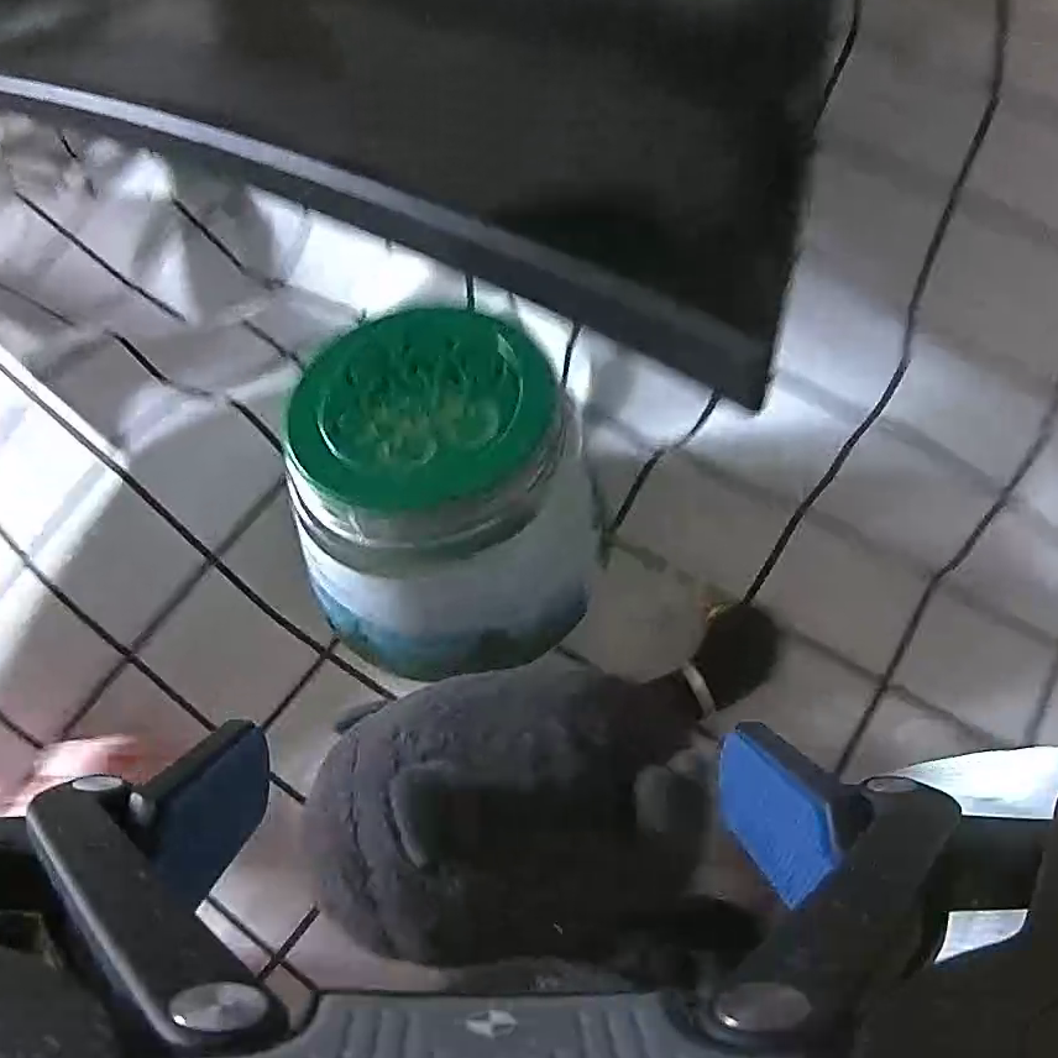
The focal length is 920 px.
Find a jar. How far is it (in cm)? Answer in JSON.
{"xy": [440, 491], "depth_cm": 19.4}
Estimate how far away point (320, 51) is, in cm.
20.0
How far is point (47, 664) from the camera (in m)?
0.237
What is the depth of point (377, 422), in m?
0.204
